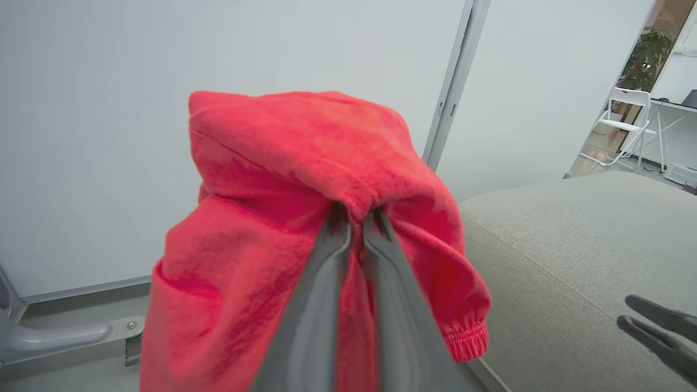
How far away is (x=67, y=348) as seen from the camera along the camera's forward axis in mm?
420

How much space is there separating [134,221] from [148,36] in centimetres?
34.2

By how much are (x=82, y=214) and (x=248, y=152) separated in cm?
57.8

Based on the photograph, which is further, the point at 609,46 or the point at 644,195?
the point at 609,46

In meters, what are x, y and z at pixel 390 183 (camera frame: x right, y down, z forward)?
(0.015, -0.002, 0.095)

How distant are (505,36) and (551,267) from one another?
636mm

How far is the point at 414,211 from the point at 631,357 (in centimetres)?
44.3

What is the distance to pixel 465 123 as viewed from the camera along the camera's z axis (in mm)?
813

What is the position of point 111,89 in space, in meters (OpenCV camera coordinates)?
(-0.374, -0.155, 0.400)

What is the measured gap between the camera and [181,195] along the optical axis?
1.734ft

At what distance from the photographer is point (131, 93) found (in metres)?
0.415

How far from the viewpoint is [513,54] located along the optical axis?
768mm

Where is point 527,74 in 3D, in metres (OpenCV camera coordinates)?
(0.570, -0.364, 0.835)

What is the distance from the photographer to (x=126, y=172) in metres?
0.465

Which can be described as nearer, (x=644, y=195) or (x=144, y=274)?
(x=144, y=274)

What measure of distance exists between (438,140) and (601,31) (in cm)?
77.9

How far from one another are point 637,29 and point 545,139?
1.949 feet

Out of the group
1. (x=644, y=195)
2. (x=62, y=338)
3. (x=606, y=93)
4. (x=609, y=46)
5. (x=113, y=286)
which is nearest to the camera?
(x=62, y=338)

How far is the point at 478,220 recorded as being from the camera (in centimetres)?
52.4

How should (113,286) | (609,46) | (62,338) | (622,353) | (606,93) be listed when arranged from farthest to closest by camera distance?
(606,93)
(609,46)
(113,286)
(62,338)
(622,353)

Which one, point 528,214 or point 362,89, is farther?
point 362,89

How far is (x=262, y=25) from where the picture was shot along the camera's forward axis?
45.3cm

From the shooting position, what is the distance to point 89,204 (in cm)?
45.9
